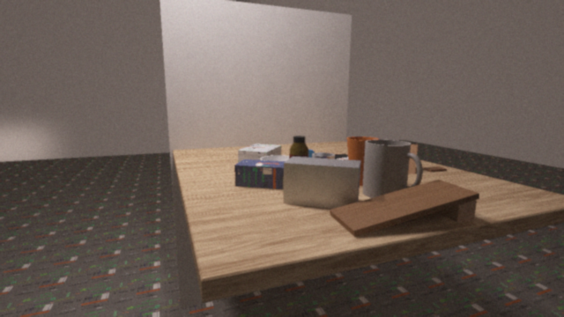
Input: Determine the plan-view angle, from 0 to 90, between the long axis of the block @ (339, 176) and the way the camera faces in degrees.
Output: 73
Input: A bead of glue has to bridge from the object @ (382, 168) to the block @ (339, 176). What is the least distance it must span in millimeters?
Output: 29
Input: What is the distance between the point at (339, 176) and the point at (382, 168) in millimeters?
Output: 106
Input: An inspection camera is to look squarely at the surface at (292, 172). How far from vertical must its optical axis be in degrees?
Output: 90
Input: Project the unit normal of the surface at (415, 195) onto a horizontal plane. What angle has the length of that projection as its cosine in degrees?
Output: 80
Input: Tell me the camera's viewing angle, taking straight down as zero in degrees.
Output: 79
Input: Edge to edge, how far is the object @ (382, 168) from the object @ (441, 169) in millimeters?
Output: 229
